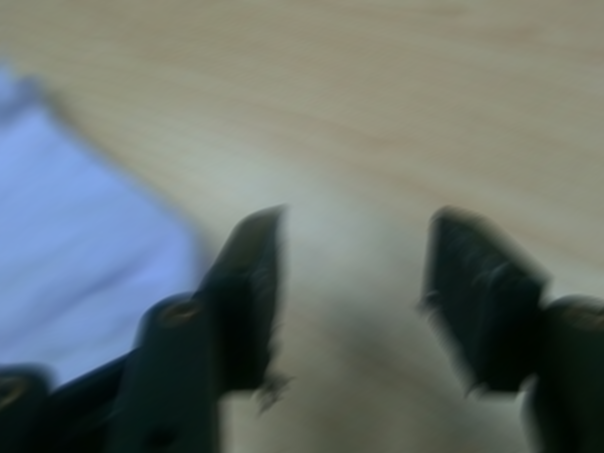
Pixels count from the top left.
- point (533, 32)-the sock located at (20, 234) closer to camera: The sock located at (20, 234)
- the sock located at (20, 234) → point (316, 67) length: 14.0 centimeters
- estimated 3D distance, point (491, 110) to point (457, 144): 2.5 centimeters
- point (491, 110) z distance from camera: 17.0 centimeters
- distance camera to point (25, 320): 13.7 centimeters
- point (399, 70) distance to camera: 18.5 centimeters
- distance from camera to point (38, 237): 15.3 centimeters
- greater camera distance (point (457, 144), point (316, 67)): Point (316, 67)
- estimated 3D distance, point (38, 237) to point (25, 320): 3.2 centimeters
